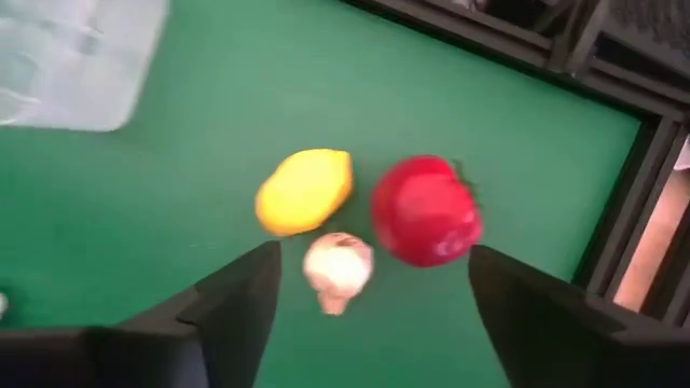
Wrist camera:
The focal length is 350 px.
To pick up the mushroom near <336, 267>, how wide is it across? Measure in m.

approx. 0.044m

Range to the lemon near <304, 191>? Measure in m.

approx. 0.213m

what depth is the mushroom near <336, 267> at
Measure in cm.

approx. 21.8cm

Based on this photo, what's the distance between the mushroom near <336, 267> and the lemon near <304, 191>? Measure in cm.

approx. 5.2cm

